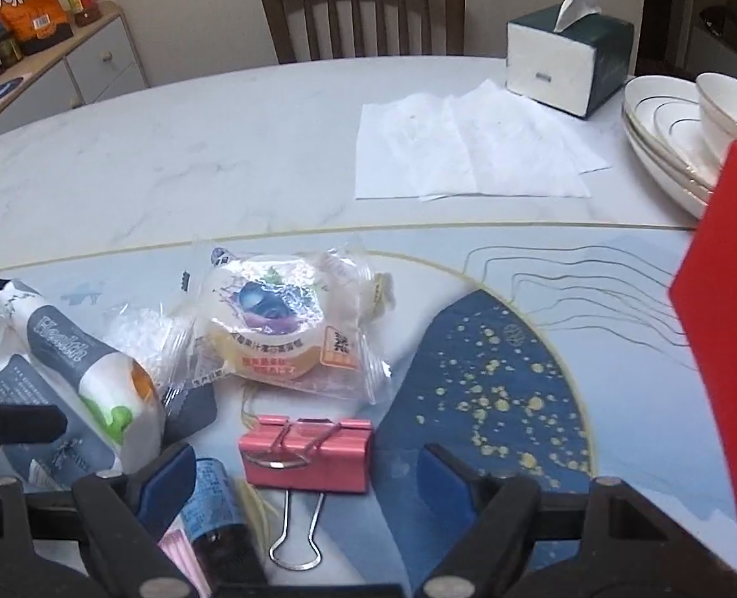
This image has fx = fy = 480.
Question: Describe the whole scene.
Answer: A gripper reaches over a table with a marbled white area and a blue, gold-lined design. Near the gripper are a binder clip, a snack in clear wrapping, a dark cylindrical item with a blue label and some soft packaging. Farther back are white tissues, a tissue box and stacked white dishes, with a wooden chair and a cabinet behind the table.

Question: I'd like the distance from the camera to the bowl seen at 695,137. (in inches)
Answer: 12.1

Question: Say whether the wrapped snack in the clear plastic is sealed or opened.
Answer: The wrapped snack looks sealed in its plastic.

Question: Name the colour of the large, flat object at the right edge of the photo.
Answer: It is bright red.

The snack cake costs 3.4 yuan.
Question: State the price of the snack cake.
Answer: The snack cake costs 3.4 yuan.

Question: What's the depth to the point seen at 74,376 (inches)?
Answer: 6.6

